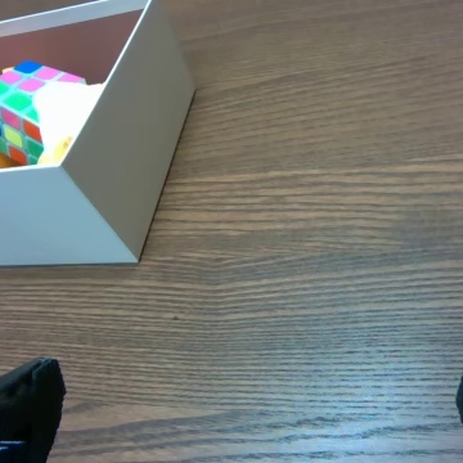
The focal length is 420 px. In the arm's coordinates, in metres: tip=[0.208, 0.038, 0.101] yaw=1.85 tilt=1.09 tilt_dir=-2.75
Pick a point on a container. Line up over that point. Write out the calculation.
Container: pixel (16, 220)
Where the gripper would land: (307, 461)
Gap right in the image ~ -0.163 m
Gap up in the image ~ 0.125 m
Image right, in the arm's axes = (cos(yaw), sin(yaw)) = (cos(1.85), sin(1.85)) = (-0.276, 0.961)
Image up, in the arm's axes = (-sin(yaw), cos(yaw)) = (-0.961, -0.276)
Move = gap right * image right + gap up * image up = -0.163 * (-0.276, 0.961) + 0.125 * (-0.961, -0.276) = (-0.075, -0.191) m
New position = tip + move = (0.208, 0.038) + (-0.075, -0.191) = (0.133, -0.153) m
Distance to move = sqrt((-0.075)**2 + (-0.191)**2) = 0.205 m
Lined up to begin with (within 0.02 m)? 0.205 >= 0.02, so no
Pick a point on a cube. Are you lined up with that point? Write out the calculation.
Cube: pixel (17, 108)
Where the gripper would land: (307, 461)
Gap right in the image ~ -0.174 m
Gap up in the image ~ 0.203 m
Image right, in the arm's axes = (cos(yaw), sin(yaw)) = (cos(1.85), sin(1.85)) = (-0.276, 0.961)
Image up, in the arm's axes = (-sin(yaw), cos(yaw)) = (-0.961, -0.276)
Move = gap right * image right + gap up * image up = -0.174 * (-0.276, 0.961) + 0.203 * (-0.961, -0.276) = (-0.147, -0.223) m
New position = tip + move = (0.208, 0.038) + (-0.147, -0.223) = (0.061, -0.185) m
Distance to move = sqrt((-0.147)**2 + (-0.223)**2) = 0.267 m
Lined up (within 0.02 m)? 0.267 >= 0.02, so no
